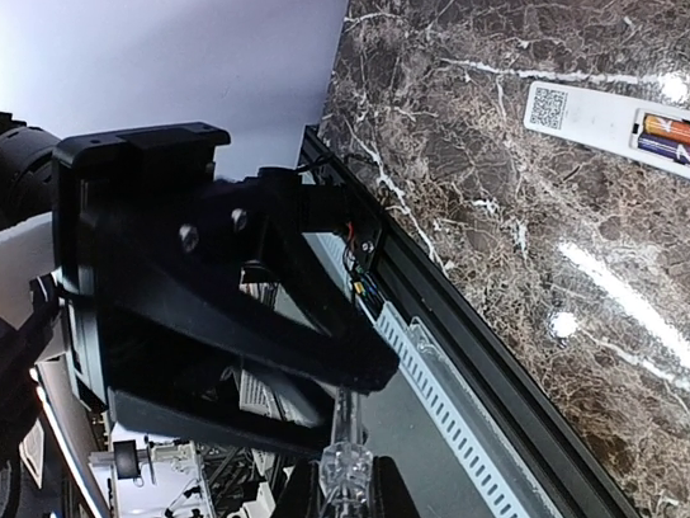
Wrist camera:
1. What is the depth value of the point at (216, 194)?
13.0 centimeters
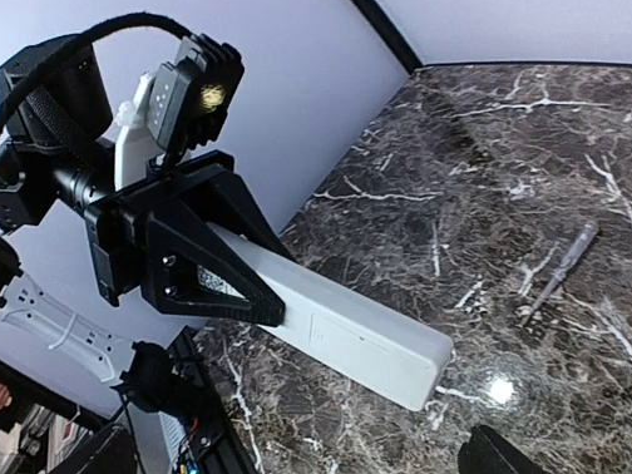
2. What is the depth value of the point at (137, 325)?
76.0 centimeters
